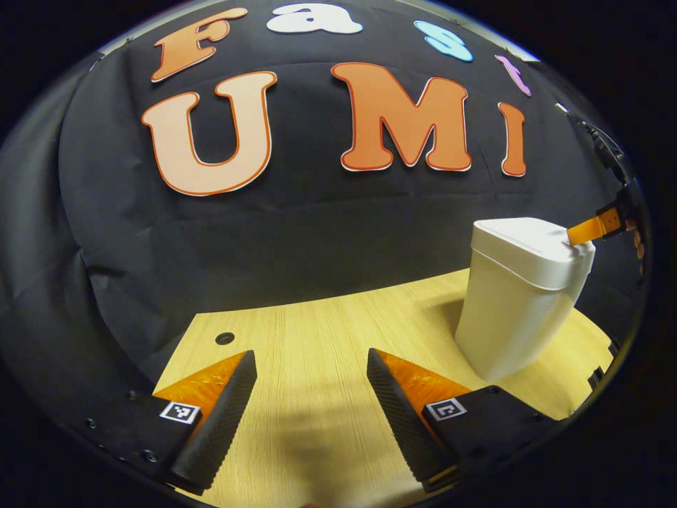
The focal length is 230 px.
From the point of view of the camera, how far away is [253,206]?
46.6 cm

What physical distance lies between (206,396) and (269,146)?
0.477 m

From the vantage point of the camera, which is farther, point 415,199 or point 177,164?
point 415,199

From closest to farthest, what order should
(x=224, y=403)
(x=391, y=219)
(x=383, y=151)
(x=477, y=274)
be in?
(x=224, y=403) < (x=477, y=274) < (x=383, y=151) < (x=391, y=219)

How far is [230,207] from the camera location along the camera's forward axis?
45.3 cm

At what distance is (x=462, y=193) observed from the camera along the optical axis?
56.4 centimetres

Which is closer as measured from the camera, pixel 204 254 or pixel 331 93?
pixel 331 93

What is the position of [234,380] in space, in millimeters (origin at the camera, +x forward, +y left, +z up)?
(93, 53, -77)

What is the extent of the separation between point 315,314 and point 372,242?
0.268m

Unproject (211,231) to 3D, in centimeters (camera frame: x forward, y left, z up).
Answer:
(46.8, 29.7, 6.2)

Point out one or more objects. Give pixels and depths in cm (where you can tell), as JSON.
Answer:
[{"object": "wooden table", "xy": [309, 416], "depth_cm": 29.5}, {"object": "bin", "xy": [515, 303]}]

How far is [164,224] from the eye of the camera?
1.391 feet

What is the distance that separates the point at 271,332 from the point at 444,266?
57.2 cm

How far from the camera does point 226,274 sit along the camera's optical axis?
53.1cm

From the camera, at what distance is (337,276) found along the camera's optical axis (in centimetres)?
61.2

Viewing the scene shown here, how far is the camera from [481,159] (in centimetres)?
51.1

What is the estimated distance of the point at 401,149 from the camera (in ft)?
1.510

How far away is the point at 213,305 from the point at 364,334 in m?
0.431
